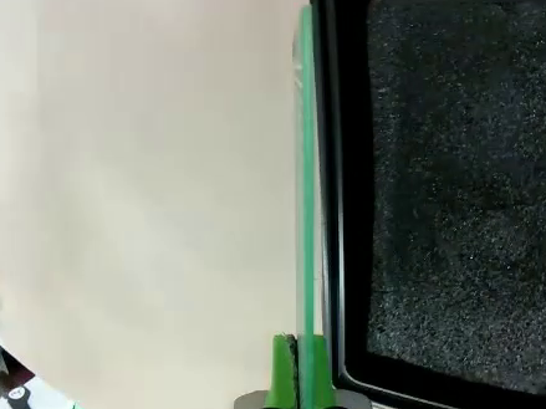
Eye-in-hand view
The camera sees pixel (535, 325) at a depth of 15.2 cm.
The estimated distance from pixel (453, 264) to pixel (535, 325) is 4.3 cm.
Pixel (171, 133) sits 26.1 cm from the camera.
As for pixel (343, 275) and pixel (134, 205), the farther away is pixel (134, 205).
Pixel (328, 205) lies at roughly 17.8 cm from the camera.
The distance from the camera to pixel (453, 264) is 16.8 cm.
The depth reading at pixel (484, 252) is 16.0 cm.
